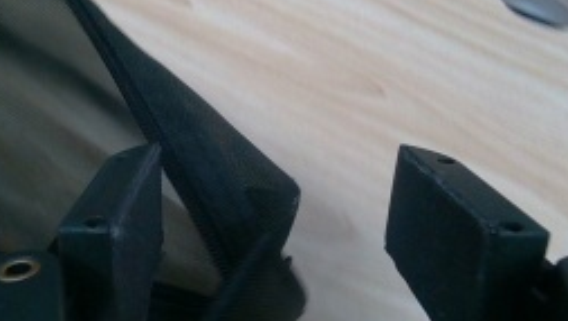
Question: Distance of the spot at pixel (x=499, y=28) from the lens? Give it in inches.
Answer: 9.4

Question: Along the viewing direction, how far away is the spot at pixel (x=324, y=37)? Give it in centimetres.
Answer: 22.5

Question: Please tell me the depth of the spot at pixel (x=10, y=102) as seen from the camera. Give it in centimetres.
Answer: 18.7

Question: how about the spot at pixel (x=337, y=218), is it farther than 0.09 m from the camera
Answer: Yep.

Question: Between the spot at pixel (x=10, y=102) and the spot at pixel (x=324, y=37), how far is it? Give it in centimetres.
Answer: 13.8

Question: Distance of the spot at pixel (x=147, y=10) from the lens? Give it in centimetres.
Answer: 22.3

